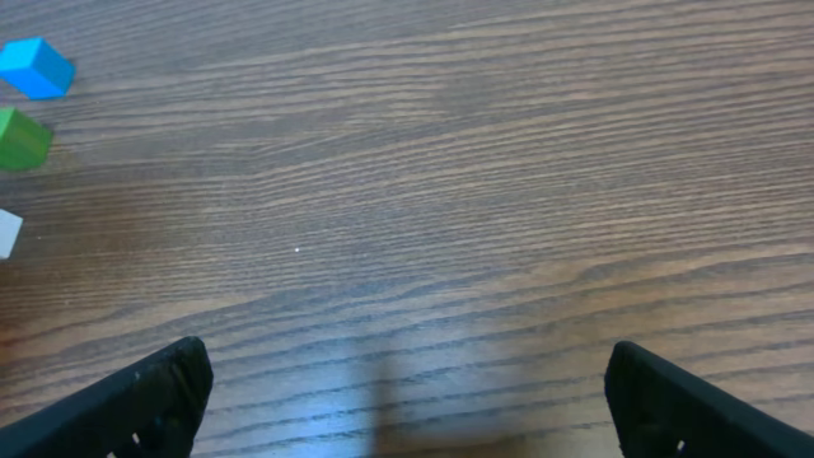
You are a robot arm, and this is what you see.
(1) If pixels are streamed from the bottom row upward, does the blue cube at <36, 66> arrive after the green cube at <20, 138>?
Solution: yes
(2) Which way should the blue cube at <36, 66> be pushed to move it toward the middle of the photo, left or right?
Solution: right
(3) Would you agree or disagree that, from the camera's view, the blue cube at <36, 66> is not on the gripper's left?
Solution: disagree
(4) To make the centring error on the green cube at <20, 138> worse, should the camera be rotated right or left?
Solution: right
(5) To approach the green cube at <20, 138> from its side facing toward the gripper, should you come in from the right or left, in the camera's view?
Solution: right
